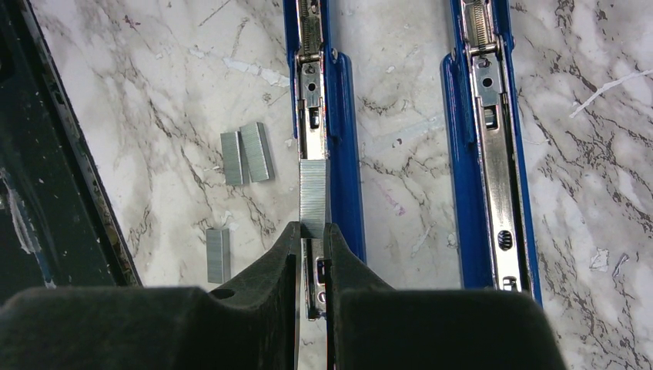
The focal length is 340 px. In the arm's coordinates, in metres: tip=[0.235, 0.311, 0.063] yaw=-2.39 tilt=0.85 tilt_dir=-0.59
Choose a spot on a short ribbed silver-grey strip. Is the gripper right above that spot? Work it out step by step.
Short ribbed silver-grey strip: at (252, 131)
Where the gripper would land: (341, 214)
Error right in the image ≈ -0.052 m
Error up in the image ≈ 0.050 m
Image right, in the arm's axes = (cos(yaw), sin(yaw)) = (cos(-2.39), sin(-2.39)) = (-0.731, -0.683)
Image up, in the arm's axes = (-sin(yaw), cos(yaw)) = (0.683, -0.731)
Move = error right × image right + error up × image up = -0.052 × (-0.731, -0.683) + 0.050 × (0.683, -0.731) = (0.072, -0.001) m
Target = tip + move = (0.235, 0.311) + (0.072, -0.001) = (0.307, 0.310) m
Length of the move = √(0.072² + (-0.001)²) = 0.072 m
Lined up (within 0.02 m)? 0.072 ≥ 0.02, so no
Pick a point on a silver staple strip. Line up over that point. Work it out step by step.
Silver staple strip: at (234, 162)
Where the gripper would land: (341, 214)
Error right in the image ≈ -0.065 m
Error up in the image ≈ 0.032 m
Image right, in the arm's axes = (cos(yaw), sin(yaw)) = (cos(-2.39), sin(-2.39)) = (-0.731, -0.683)
Image up, in the arm's axes = (-sin(yaw), cos(yaw)) = (0.683, -0.731)
Move = error right × image right + error up × image up = -0.065 × (-0.731, -0.683) + 0.032 × (0.683, -0.731) = (0.069, 0.021) m
Target = tip + move = (0.235, 0.311) + (0.069, 0.021) = (0.304, 0.332) m
Length of the move = √(0.069² + 0.021²) = 0.072 m
Lined up already (within 0.02 m)? 0.072 ≥ 0.02, so no
